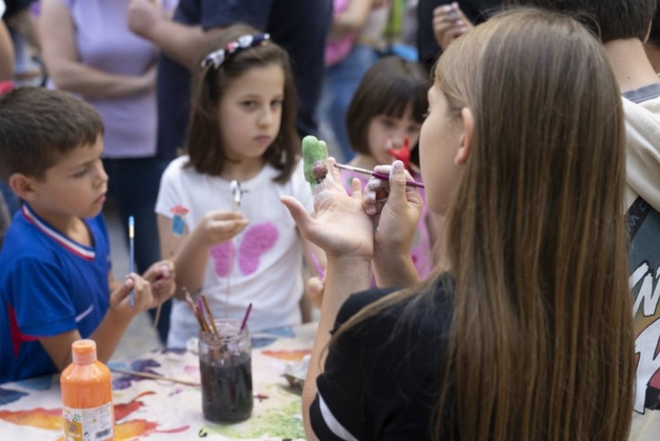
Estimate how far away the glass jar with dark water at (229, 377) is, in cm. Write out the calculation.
Opposite edges: (224, 319), (228, 423)
True size: about 22.2 cm
Apparent size = sqrt((228 - 224)^2 + (423 - 319)^2) = 104 px
Focal length: about 780 px
Distance = focal length * true size / apparent size = 780 * 22.2 / 104 = 166.5 cm
